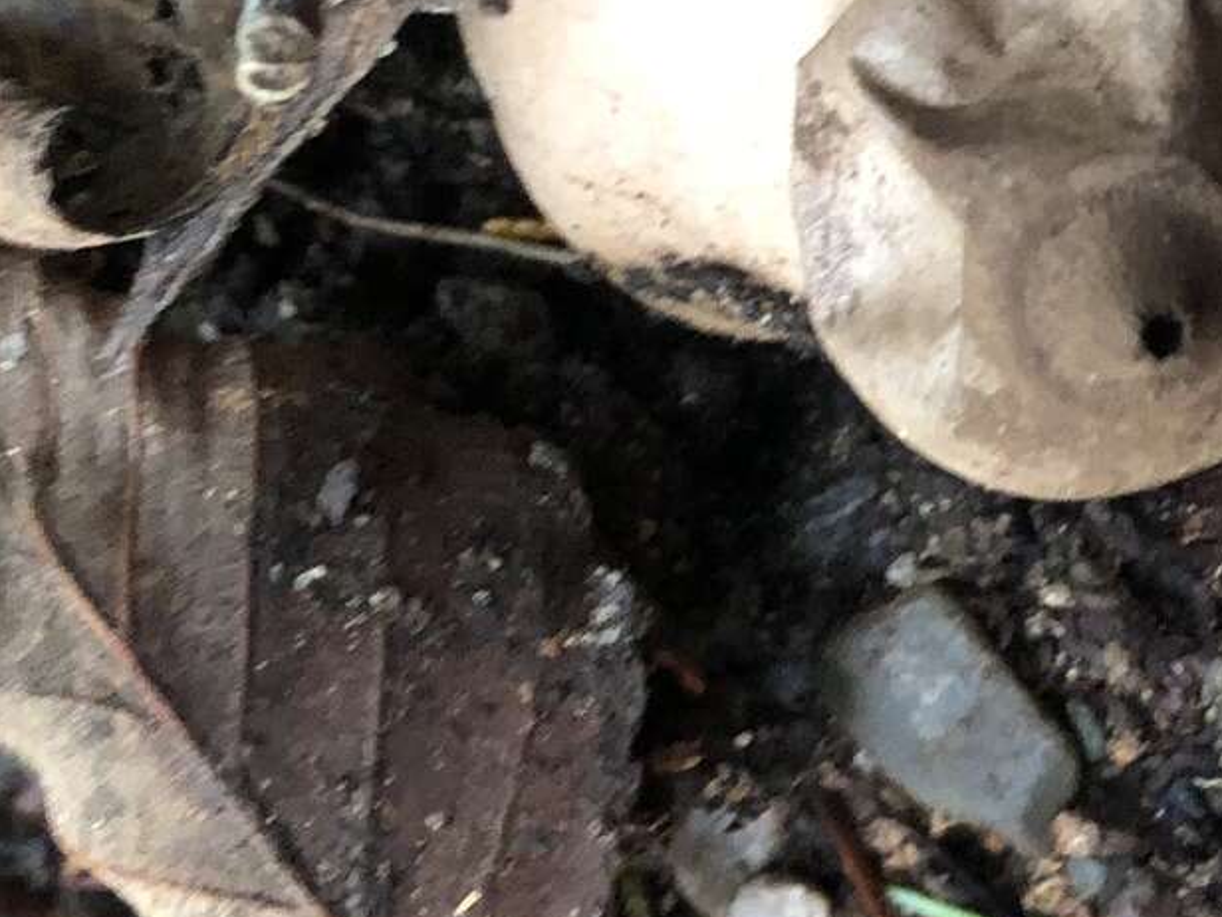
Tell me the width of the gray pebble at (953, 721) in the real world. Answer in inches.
0.3in.
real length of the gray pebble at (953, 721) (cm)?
1.6cm.
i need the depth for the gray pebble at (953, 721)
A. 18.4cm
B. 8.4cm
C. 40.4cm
A.
